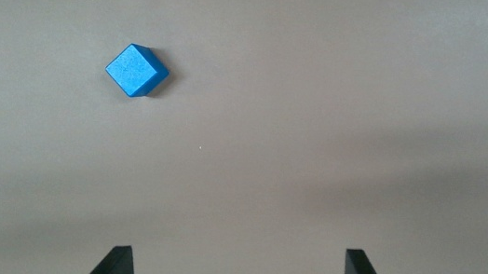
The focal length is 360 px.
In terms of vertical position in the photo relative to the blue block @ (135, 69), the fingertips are further down.
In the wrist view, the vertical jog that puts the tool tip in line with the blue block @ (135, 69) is 9.7cm up.
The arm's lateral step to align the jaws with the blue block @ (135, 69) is 14.8cm to the left.
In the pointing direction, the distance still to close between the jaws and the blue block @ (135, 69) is 29.4cm.
